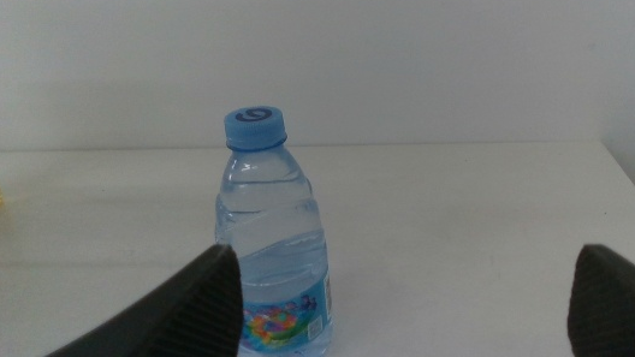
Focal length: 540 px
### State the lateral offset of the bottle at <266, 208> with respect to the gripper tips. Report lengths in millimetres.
Roughly 68mm left for the bottle at <266, 208>.

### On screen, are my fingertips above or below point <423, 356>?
In the shot, the fingertips are above point <423, 356>.

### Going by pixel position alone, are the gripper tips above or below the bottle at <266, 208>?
In the picture, the gripper tips are below the bottle at <266, 208>.

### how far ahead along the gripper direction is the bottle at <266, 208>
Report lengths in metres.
Looks like 0.172m.

